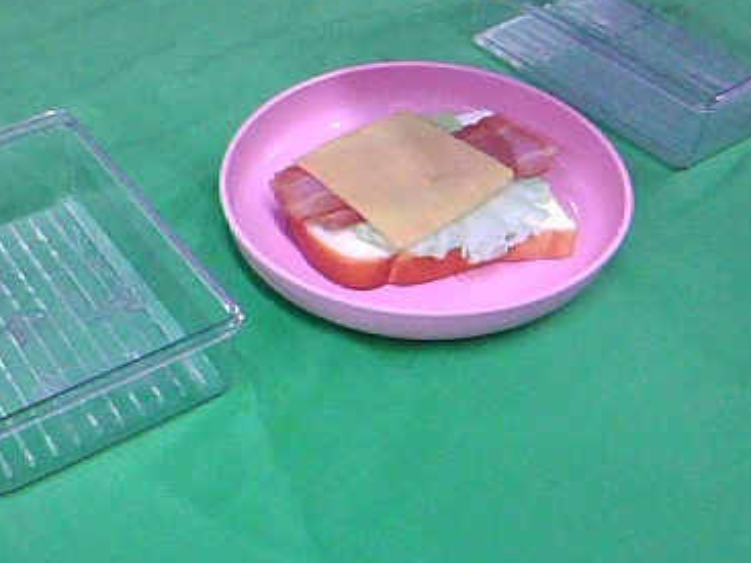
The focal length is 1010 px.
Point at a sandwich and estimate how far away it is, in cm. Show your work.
Position in the image: (412, 197)
Edges: (283, 220), (549, 172)
Apparent size = √((549 - 283)² + (220 - 172)²) = 270 px
Physical size ≈ 14.3 cm
Depth = focal length × physical size / apparent size = 1010 × 14.3 / 270 = 53.5 cm
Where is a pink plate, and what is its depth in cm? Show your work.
Position in the image: (498, 295)
Edges: (222, 200), (631, 200)
Apparent size = 631 - 222 = 409 px
Physical size ≈ 20.7 cm
Depth = focal length × physical size / apparent size = 1010 × 20.7 / 409 = 51.1 cm
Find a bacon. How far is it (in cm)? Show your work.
Position in the image: (494, 136)
Edges: (476, 123), (547, 169)
Apparent size = √((547 - 476)² + (169 - 123)²) = 85 px
Physical size ≈ 4.6 cm
Depth = focal length × physical size / apparent size = 1010 × 4.6 / 85 = 54.7 cm
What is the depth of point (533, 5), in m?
0.621
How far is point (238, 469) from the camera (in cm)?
44.5
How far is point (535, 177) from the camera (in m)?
0.530
